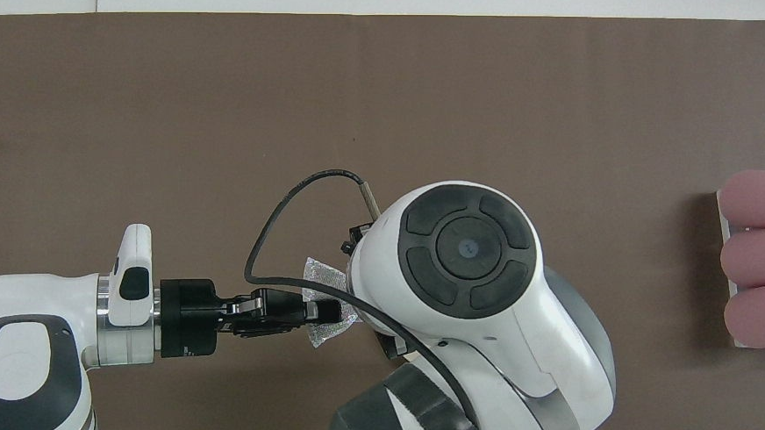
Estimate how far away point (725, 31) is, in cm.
89.4
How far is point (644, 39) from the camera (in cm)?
89.2
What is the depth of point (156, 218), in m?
0.873
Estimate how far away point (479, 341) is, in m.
0.315
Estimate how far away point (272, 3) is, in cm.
90.1
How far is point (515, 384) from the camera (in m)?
0.319
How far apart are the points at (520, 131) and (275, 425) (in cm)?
55.2
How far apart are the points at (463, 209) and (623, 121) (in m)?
0.705
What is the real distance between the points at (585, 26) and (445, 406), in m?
0.783
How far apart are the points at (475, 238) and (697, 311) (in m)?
0.706
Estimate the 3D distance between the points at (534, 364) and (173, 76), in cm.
75.4
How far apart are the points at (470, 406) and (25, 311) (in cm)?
37.9
